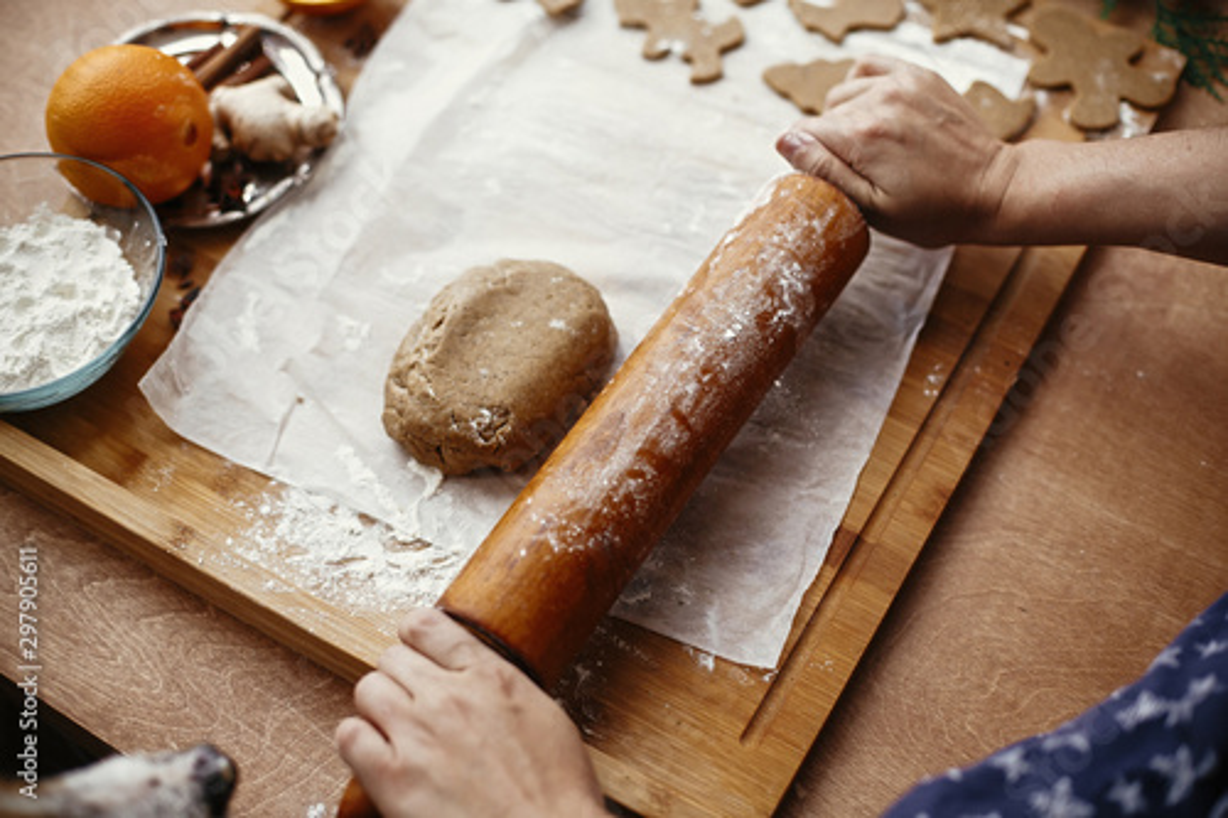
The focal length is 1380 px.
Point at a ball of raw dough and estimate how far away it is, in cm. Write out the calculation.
Position in the image: (497, 367)
Edge pixels: (401, 443), (595, 288)
Size in the image = √((595 − 401)² + (443 − 288)²) = 248 px
True size ≈ 11.8 cm
Distance from the camera = focal length × true size ÷ size in the image = 1380 × 11.8 ÷ 248 = 65.7 cm
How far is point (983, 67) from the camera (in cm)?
77.4
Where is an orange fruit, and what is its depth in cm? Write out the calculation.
Position in the image: (131, 121)
Edge pixels: (60, 77), (202, 168)
Size in the image = √((202 − 60)² + (168 − 77)²) = 169 px
True size ≈ 8.3 cm
Distance from the camera = focal length × true size ÷ size in the image = 1380 × 8.3 ÷ 169 = 67.8 cm
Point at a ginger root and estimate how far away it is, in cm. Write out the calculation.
Position in the image: (268, 121)
Edge pixels: (209, 109), (335, 131)
Size in the image = √((335 − 209)² + (131 − 109)²) = 128 px
True size ≈ 6.7 cm
Distance from the camera = focal length × true size ÷ size in the image = 1380 × 6.7 ÷ 128 = 72.2 cm
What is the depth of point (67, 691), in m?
0.61
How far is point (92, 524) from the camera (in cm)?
64.2
